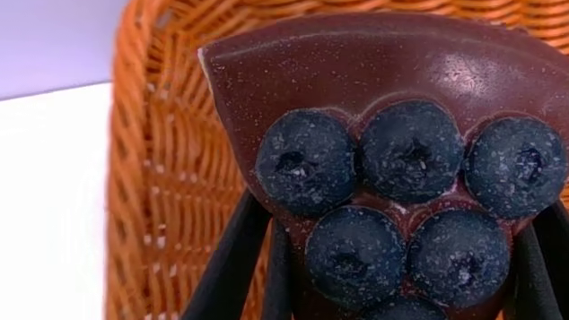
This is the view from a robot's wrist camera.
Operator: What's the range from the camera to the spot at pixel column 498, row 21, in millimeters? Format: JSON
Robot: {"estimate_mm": 226}
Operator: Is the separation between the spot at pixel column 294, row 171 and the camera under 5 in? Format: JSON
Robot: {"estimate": true}
